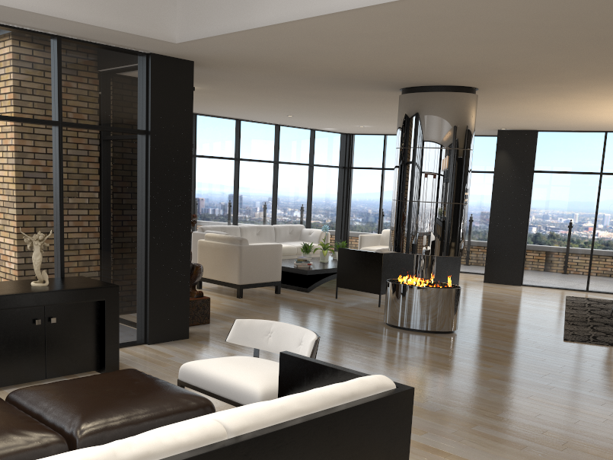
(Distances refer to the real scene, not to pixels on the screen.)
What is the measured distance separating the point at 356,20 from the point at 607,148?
8.32 m

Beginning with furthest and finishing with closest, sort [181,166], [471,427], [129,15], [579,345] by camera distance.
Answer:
1. [579,345]
2. [181,166]
3. [129,15]
4. [471,427]

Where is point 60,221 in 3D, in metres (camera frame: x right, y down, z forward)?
(-2.12, -0.07, 5.80)

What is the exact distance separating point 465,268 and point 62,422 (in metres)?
11.5

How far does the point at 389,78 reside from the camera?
7.16 metres

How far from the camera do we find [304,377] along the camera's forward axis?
10.9 ft

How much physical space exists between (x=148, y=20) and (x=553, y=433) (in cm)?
443

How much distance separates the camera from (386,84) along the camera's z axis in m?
7.57

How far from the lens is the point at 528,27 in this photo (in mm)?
4790

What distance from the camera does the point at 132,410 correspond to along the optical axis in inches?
129

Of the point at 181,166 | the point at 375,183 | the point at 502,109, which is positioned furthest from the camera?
the point at 375,183

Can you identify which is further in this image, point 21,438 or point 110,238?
point 110,238

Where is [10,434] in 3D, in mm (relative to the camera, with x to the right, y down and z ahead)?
(-1302, 895, 2851)

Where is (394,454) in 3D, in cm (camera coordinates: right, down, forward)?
(38, 97, 285)

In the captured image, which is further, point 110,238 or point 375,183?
point 375,183

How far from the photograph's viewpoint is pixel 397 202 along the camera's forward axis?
7851 millimetres

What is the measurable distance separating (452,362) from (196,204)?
21.7 feet

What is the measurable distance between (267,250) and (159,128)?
3633 millimetres

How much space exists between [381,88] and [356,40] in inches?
99.3

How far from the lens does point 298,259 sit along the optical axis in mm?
10497

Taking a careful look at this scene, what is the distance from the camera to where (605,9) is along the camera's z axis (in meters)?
4.28

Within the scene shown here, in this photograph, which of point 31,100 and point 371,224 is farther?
point 371,224

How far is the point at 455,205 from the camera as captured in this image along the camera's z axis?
7563mm
